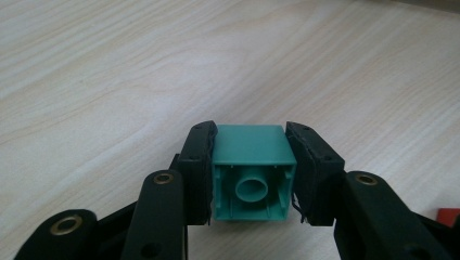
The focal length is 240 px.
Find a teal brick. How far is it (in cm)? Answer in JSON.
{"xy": [252, 174], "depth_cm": 7.9}
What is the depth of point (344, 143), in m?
0.121
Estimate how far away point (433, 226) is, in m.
0.063
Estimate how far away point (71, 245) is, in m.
0.050
